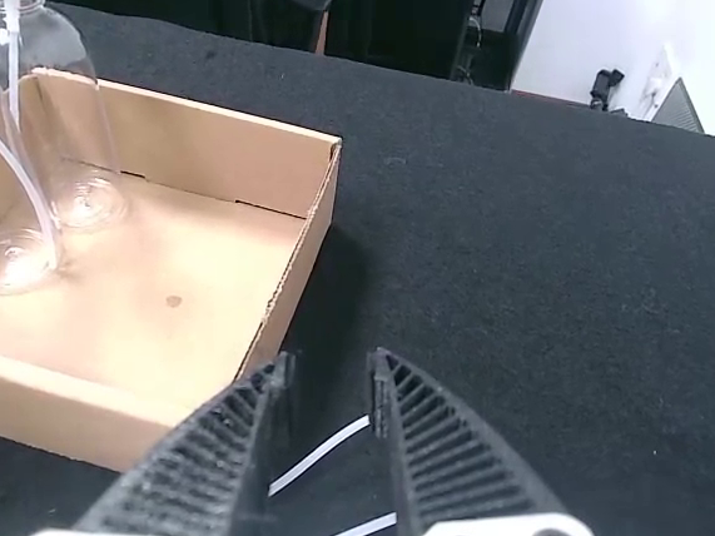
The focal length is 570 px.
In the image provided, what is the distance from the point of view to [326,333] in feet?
0.972

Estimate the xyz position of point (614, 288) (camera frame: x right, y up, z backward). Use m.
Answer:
(0.152, -0.012, -0.342)

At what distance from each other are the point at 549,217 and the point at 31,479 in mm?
322

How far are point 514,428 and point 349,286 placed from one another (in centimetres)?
11.4

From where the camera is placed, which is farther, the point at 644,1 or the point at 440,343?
the point at 644,1

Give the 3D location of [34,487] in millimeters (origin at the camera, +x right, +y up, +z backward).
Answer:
(-127, -87, -221)

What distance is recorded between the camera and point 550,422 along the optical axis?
0.275 m

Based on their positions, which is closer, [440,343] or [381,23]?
[440,343]

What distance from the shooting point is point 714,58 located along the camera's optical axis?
0.961 meters

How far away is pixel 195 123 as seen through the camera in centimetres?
31.1

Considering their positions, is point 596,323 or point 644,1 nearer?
point 596,323

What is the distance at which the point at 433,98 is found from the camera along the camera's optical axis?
45.9 cm

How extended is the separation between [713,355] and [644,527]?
11.8cm

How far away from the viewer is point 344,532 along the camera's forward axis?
0.735 ft

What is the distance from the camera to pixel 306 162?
0.999 ft

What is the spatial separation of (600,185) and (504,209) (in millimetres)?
82

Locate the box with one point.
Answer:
(294, 262)

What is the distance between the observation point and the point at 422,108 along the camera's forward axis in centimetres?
44.8
